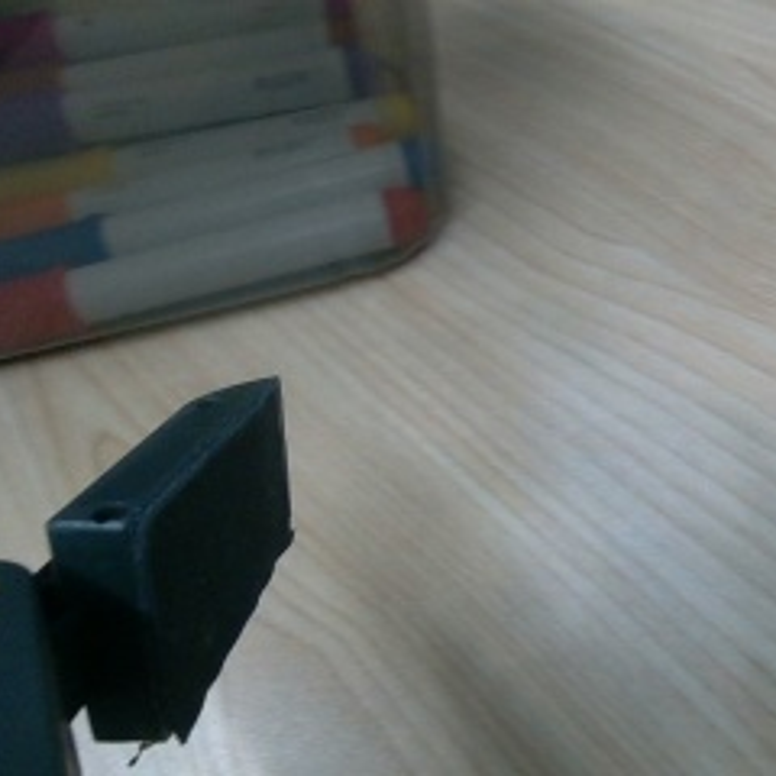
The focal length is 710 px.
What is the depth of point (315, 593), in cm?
13.7
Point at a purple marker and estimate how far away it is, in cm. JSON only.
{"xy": [17, 127], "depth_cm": 19.4}
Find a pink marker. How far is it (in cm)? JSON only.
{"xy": [8, 318], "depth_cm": 17.7}
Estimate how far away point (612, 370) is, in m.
0.162
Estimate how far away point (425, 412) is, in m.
0.160
